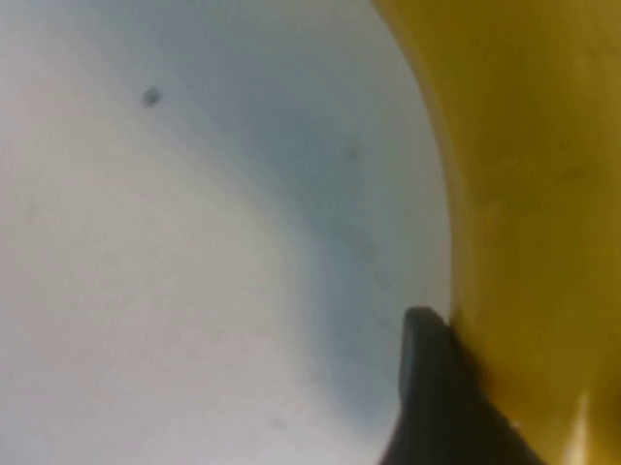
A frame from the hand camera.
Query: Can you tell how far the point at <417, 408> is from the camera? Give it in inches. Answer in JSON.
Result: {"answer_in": 3.2}
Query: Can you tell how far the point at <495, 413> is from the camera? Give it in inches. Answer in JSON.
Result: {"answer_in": 3.1}
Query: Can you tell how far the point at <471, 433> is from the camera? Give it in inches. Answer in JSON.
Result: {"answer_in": 2.9}
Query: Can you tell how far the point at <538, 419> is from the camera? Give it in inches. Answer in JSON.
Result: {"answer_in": 4.2}
